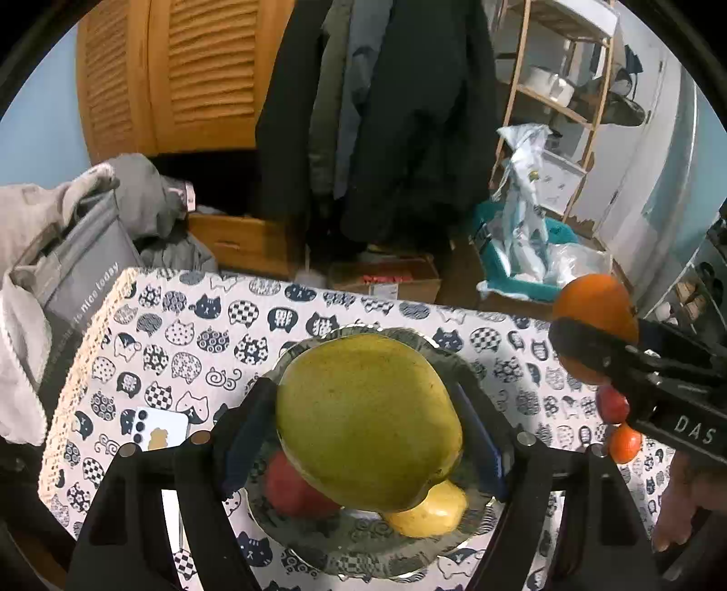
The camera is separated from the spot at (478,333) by 34 centimetres.
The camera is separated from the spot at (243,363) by 30 centimetres.
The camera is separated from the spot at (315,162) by 46 centimetres.
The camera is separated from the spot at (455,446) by 8 centimetres.
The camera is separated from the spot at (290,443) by 9 centimetres.
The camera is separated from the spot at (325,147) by 44 centimetres.
